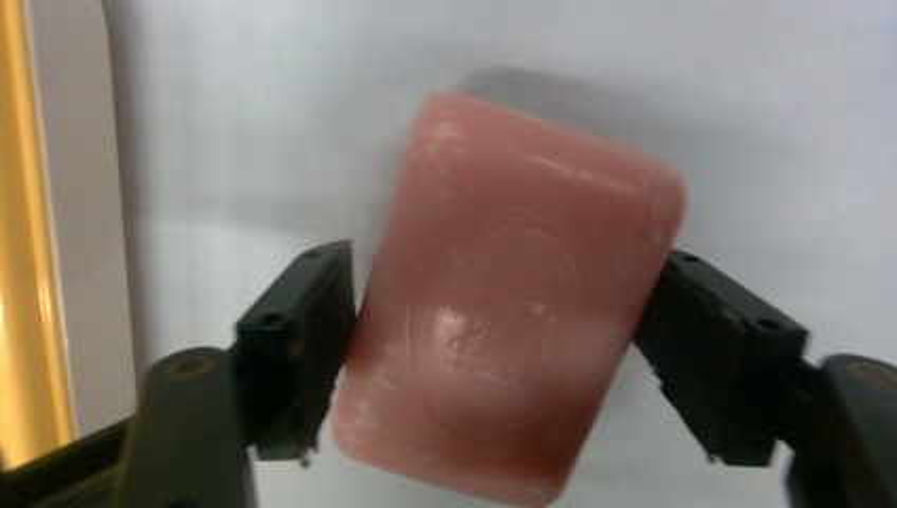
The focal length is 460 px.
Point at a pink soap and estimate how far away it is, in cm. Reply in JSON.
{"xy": [536, 214], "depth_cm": 8.1}
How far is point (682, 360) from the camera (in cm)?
7.8
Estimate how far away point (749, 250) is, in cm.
11.2
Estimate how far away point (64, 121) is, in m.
0.084
